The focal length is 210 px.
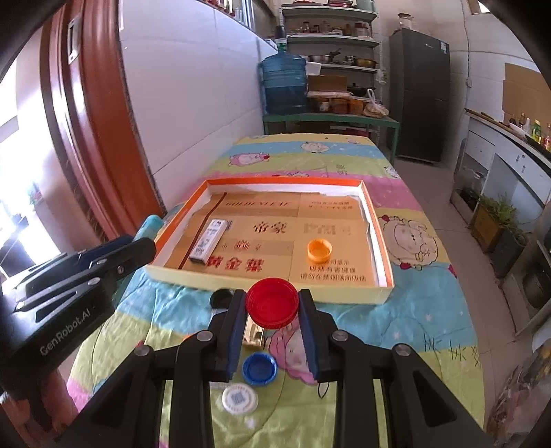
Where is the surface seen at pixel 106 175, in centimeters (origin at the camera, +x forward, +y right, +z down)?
(26.0, -28.3, -11.0)

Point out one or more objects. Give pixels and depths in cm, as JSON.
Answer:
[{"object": "red cap", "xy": [272, 303], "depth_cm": 11.6}, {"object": "tray", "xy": [386, 276], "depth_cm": 20.6}]

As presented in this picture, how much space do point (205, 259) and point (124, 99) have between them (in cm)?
32.4

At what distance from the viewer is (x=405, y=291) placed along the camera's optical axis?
0.698ft

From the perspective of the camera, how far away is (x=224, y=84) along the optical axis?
0.589 m

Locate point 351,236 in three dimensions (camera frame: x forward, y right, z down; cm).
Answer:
(28.2, 10.9, -0.6)

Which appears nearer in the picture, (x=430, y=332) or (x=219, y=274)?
(x=430, y=332)

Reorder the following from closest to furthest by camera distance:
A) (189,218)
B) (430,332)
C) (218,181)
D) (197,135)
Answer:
(430,332)
(189,218)
(218,181)
(197,135)

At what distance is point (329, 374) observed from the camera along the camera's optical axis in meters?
0.065

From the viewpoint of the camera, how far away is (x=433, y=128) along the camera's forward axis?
4.927 feet

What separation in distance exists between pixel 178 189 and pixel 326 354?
47.8cm

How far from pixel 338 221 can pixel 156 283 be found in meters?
0.276

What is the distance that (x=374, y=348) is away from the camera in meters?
0.071

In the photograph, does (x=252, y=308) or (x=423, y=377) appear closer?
(x=423, y=377)

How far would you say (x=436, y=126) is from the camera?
4.836 ft

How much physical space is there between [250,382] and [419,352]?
6.67 inches

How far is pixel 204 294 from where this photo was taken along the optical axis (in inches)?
9.38

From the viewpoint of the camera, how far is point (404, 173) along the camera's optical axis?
1588mm
